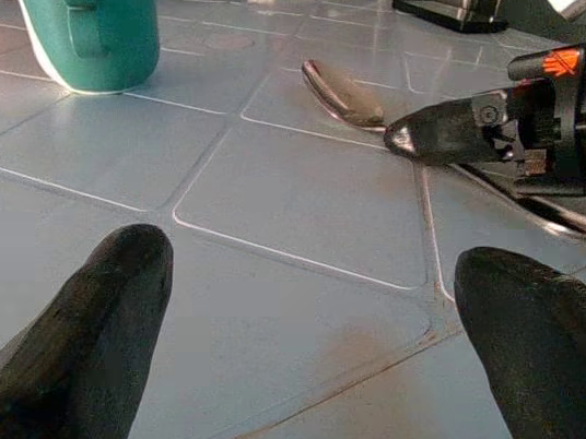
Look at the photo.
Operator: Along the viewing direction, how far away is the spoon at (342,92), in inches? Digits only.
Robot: 10.6
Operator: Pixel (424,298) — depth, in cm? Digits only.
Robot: 14.9
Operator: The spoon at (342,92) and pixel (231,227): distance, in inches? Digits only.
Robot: 5.4
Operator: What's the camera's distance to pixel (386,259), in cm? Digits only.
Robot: 16.4
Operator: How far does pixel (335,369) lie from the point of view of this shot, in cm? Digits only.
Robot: 12.3
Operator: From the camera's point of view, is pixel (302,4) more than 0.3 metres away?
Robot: Yes
